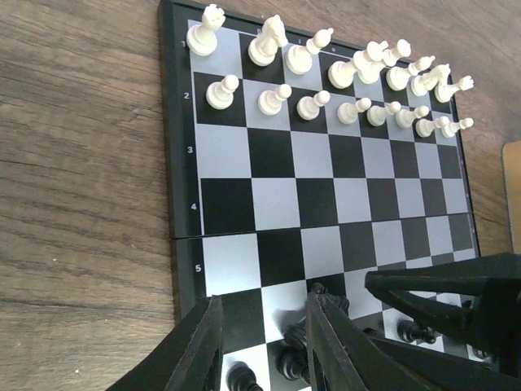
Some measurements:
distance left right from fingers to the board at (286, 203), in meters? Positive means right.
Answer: 0.014
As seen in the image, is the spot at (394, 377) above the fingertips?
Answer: no
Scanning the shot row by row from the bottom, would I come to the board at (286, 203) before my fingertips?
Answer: no
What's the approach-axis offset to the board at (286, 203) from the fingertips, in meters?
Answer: 0.110
